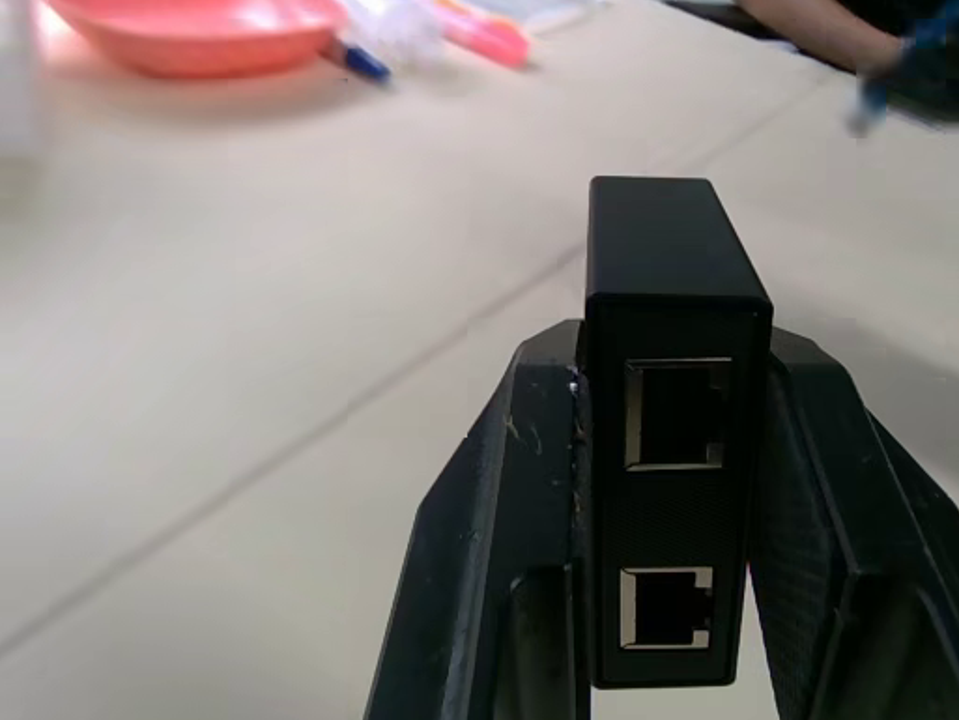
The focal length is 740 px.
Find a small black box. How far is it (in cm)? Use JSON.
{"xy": [681, 311], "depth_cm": 7.6}
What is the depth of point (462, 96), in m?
0.46
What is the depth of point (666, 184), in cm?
11.0
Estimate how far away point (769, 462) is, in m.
0.08
